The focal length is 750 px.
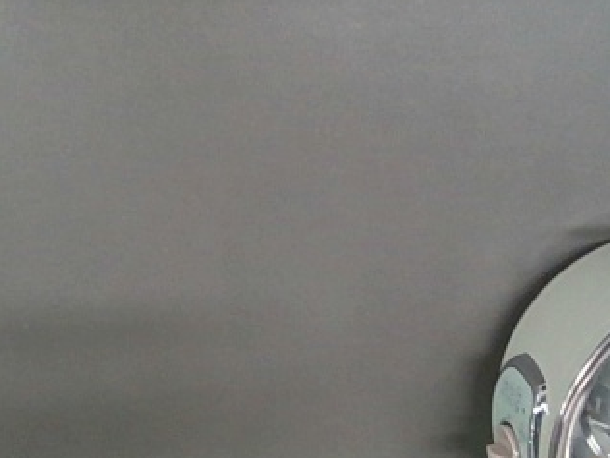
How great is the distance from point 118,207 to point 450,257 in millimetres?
249

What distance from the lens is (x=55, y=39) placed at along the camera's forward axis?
0.53 m

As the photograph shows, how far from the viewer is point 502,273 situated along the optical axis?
56.4cm

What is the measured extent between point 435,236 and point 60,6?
312 mm

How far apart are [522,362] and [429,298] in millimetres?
87

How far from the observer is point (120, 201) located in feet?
1.80

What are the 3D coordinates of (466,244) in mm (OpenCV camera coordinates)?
(119, 12, 560)

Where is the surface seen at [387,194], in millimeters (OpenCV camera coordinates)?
(59, -24, 552)

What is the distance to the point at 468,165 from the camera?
1.805 ft

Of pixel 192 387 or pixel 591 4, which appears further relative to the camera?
pixel 192 387

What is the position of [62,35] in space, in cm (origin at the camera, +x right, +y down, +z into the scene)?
(-17.0, -13.5, 52.9)

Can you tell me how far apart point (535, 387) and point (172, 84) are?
32.2 cm

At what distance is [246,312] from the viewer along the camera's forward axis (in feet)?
1.85

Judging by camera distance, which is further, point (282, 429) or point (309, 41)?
point (282, 429)

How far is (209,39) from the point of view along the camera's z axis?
1.745 ft

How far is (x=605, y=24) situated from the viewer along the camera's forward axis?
0.54 meters

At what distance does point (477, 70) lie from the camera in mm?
540

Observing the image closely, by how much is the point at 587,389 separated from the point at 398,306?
160 mm

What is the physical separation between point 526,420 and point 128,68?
361 mm

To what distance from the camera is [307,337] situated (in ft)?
1.86

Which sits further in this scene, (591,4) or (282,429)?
(282,429)
